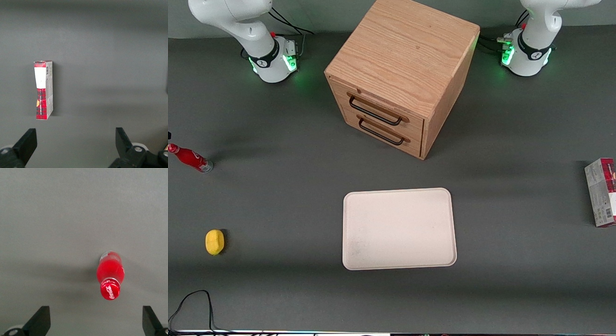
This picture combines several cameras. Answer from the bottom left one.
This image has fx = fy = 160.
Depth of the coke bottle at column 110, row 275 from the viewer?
9.1 inches
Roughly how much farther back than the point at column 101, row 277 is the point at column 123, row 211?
4.4 inches
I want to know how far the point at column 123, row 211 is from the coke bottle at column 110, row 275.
7.4 inches
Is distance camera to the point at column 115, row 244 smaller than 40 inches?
Yes
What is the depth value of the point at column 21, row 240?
16.0 inches
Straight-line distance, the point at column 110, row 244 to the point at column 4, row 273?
11.0 inches
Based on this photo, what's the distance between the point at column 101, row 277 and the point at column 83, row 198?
8.1 inches
